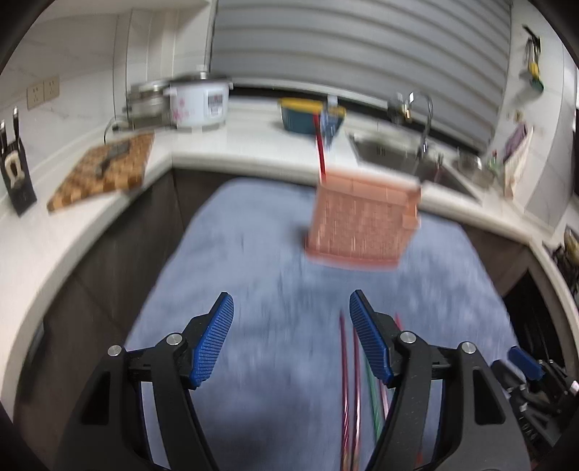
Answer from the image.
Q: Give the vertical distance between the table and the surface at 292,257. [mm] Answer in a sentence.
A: It's 0 mm up.
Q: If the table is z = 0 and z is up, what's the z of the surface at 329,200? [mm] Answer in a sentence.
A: Its height is 116 mm.
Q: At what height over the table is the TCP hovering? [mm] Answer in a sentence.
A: I'd estimate 162 mm.
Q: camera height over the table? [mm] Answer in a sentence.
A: The camera is at 271 mm.
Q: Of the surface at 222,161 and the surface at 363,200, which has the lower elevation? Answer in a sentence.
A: It's the surface at 222,161.
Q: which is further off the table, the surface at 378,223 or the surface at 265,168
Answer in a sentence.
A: It's the surface at 378,223.
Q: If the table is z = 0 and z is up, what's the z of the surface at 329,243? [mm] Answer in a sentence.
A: Its height is 36 mm.
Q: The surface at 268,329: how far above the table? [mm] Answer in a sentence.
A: It's 0 mm up.
